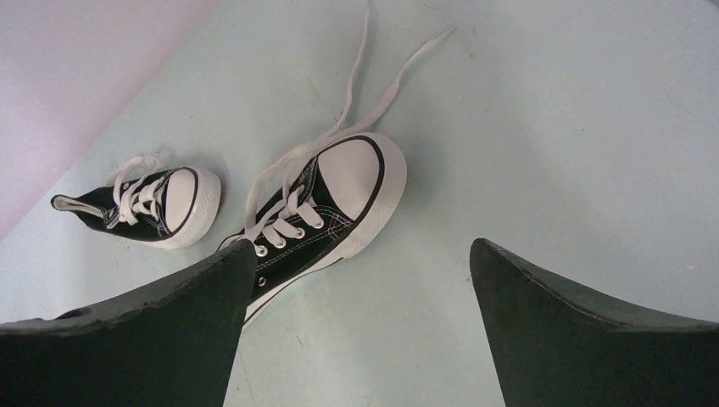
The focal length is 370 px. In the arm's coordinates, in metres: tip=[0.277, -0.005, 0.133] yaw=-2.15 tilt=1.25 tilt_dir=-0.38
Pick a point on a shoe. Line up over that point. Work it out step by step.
Shoe: at (156, 209)
Where the gripper would land: (457, 276)
Offset right in the picture ≈ -0.310 m
Offset up in the picture ≈ 0.088 m
Picture right, in the arm's axes = (cos(yaw), sin(yaw)) = (cos(-2.15), sin(-2.15)) = (-0.547, -0.837)
Picture up, in the arm's axes = (-sin(yaw), cos(yaw)) = (0.837, -0.547)
Move = offset right × picture right + offset up × picture up = -0.310 × (-0.547, -0.837) + 0.088 × (0.837, -0.547) = (0.243, 0.211) m
New position = tip + move = (0.277, -0.005) + (0.243, 0.211) = (0.520, 0.206) m
Length of the move = √(0.243² + 0.211²) = 0.322 m
Lined up before the move (within 0.02 m)? 0.322 ≥ 0.02, so no
